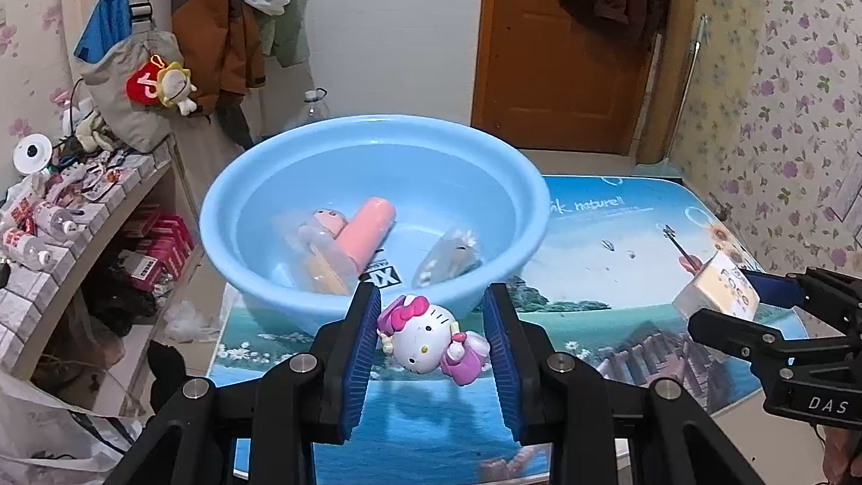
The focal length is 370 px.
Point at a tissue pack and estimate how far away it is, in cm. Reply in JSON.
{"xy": [716, 287], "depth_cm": 14.7}
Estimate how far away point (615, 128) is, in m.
1.72
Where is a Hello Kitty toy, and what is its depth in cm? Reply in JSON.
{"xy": [426, 341], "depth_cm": 10.4}
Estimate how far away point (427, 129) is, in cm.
36.1
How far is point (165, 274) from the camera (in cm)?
82.2
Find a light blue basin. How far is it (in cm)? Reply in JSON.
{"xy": [277, 176], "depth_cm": 31.4}
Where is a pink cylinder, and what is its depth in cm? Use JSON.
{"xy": [367, 238], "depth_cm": 31.4}
